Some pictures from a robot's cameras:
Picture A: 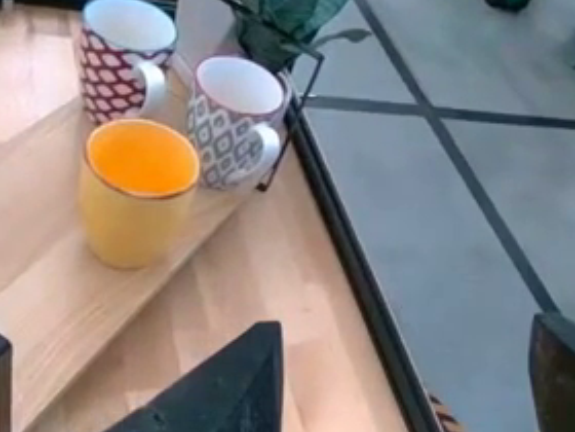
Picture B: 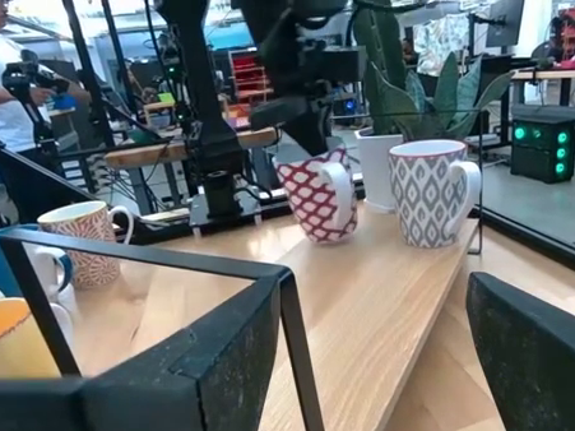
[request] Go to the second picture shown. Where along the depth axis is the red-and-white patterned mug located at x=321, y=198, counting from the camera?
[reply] ~0.474 m
